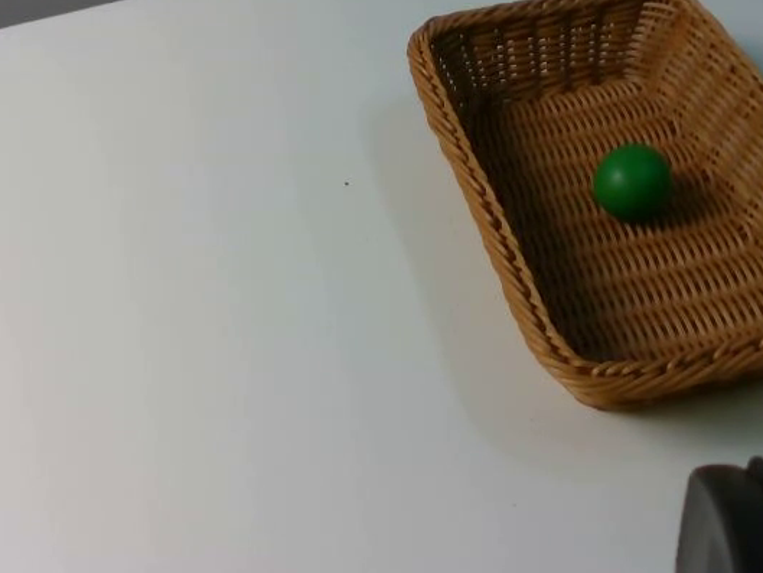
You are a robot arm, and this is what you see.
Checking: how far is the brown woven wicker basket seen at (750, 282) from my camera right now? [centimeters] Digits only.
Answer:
49.5
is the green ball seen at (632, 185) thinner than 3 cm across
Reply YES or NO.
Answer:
NO.
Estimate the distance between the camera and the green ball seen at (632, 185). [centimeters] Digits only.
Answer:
50.2
